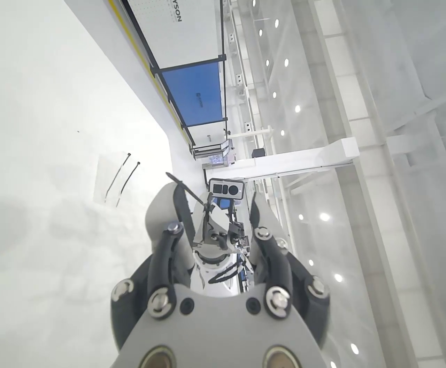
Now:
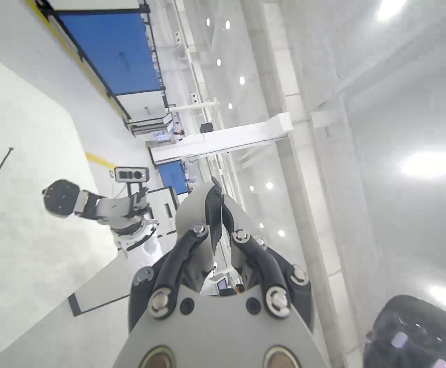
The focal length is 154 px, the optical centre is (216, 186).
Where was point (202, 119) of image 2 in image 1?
[254, 145]
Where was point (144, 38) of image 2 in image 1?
[217, 81]
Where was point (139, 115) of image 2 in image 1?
[202, 142]
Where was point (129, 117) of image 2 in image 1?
[194, 144]
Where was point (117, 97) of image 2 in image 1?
[188, 128]
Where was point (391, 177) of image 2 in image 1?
out of view
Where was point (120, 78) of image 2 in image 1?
[193, 111]
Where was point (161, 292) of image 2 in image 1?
on the gripper
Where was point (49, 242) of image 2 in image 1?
[140, 257]
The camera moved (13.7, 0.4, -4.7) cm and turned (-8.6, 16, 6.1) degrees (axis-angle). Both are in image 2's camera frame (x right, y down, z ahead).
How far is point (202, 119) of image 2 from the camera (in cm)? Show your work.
Same point in image 1: (254, 145)
Lens distortion: small
Without the rotation = (254, 145) rotated by (8.6, -16, -6.1) degrees = (205, 119)
Parallax in x = 205 − 202 = 3 px, too small to triangulate
Depth by eye ≈ 447.8 cm
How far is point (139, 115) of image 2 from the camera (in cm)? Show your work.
Same point in image 1: (202, 142)
Lens distortion: small
Without the rotation = (202, 142) rotated by (8.6, -16, -6.1) degrees = (147, 116)
Parallax in x = 147 − 139 = 8 px, too small to triangulate
Depth by eye ≈ 268.4 cm
